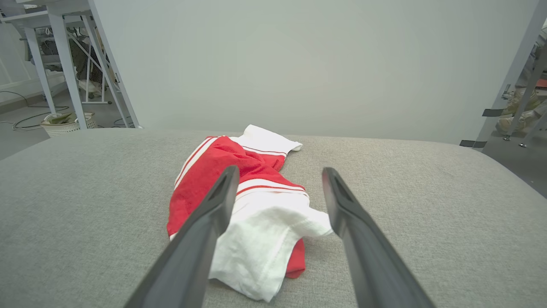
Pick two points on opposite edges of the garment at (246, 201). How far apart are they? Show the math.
Actual span ~ 17.9 cm
Endpoints: (195, 150), (304, 259)
Span in pixels = sqrt((304 - 195)**2 + (259 - 150)**2) = 154 px
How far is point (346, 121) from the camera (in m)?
0.636
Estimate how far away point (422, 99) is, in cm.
55.1
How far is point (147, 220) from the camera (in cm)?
25.7
